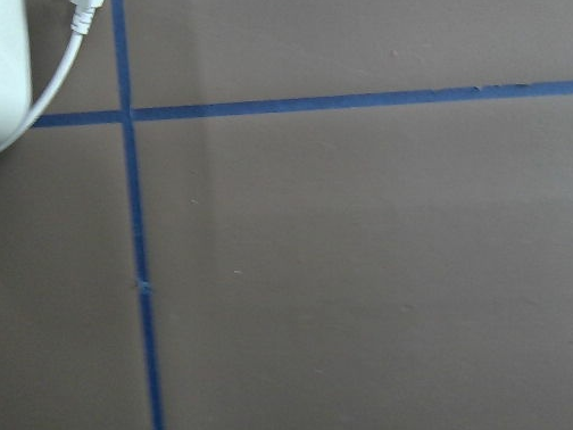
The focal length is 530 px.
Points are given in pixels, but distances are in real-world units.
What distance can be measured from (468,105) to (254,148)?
16.3cm

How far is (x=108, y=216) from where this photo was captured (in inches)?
16.33

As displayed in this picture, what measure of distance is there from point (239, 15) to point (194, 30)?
3.5 cm

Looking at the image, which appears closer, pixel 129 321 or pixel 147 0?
pixel 147 0

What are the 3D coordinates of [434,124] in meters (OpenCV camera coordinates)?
(0.110, -0.067, 0.396)

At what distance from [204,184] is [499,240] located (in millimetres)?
228

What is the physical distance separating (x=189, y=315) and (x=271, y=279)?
0.236ft

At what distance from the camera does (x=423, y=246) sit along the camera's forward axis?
1.333 feet

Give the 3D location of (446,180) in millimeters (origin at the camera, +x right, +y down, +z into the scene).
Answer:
(120, -26, 400)

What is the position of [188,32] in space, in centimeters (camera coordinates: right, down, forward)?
(-7.5, -13.9, 39.6)

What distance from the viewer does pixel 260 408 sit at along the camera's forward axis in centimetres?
42.6

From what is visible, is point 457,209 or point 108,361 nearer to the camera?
point 457,209

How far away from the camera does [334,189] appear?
0.404 metres

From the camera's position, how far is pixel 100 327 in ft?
1.394

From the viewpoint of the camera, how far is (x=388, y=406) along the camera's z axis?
0.421 metres

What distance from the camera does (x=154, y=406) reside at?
0.431 meters

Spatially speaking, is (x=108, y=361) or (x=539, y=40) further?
(x=108, y=361)

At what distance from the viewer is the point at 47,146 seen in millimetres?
410

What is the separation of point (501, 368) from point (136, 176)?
1.043 ft

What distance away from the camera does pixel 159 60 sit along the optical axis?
1.310ft

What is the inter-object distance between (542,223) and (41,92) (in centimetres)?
39.5
